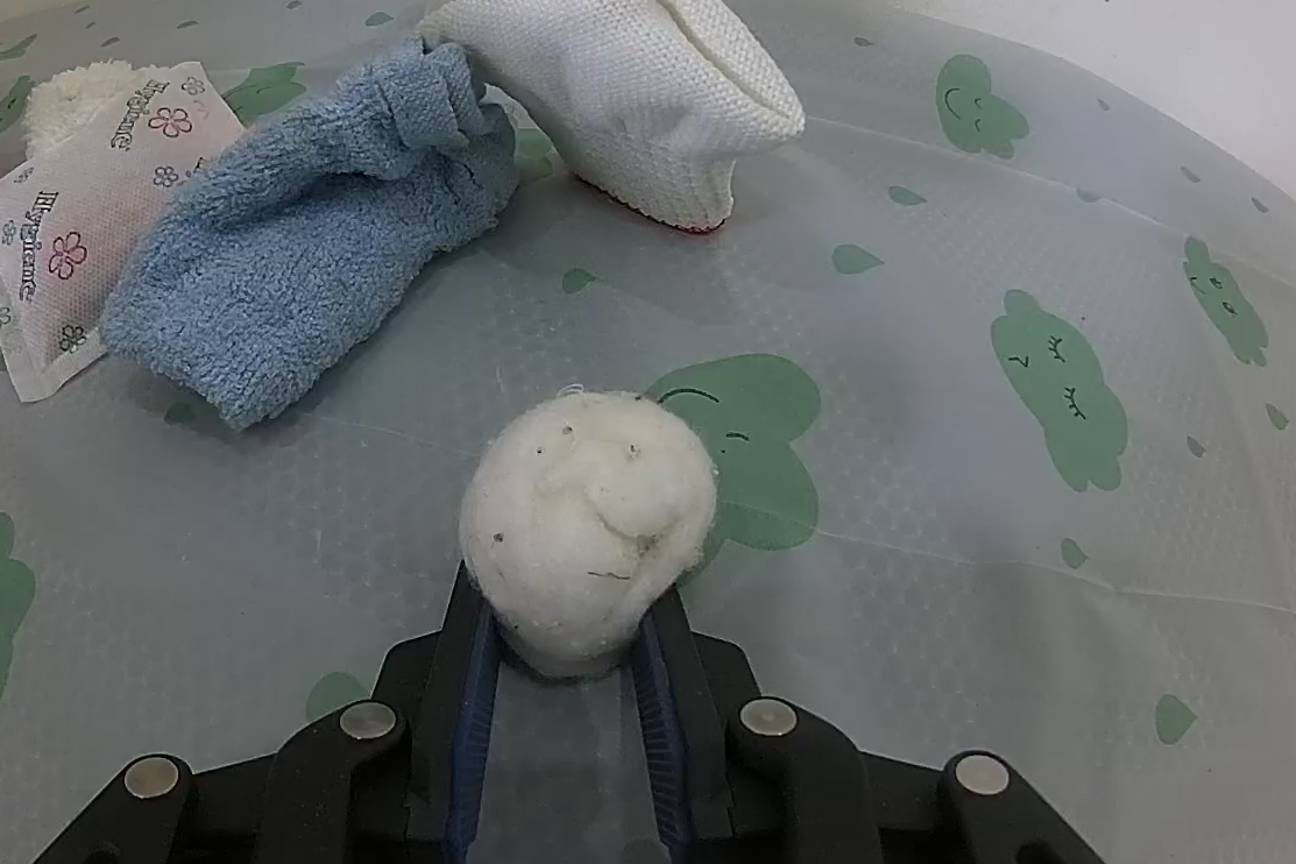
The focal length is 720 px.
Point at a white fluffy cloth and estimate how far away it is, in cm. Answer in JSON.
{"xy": [593, 501], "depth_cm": 9.6}
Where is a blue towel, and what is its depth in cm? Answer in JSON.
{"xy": [295, 242], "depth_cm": 14.6}
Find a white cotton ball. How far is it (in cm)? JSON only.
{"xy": [69, 96], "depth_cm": 18.1}
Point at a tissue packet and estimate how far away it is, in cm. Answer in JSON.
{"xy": [49, 238], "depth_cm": 16.3}
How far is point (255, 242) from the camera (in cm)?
14.4
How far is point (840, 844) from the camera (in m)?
0.055
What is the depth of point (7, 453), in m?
0.145
